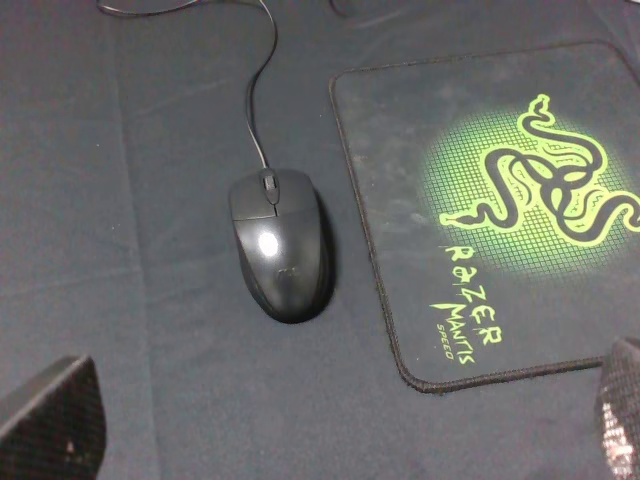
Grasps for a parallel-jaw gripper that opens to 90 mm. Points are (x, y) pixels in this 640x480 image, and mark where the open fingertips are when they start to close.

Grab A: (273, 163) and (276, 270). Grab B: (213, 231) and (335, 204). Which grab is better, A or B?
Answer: B

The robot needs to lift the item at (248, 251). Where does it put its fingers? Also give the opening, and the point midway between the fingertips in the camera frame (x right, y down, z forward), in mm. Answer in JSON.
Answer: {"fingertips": [[221, 254], [338, 235]], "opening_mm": 79, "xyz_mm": [-30, 1, 402]}

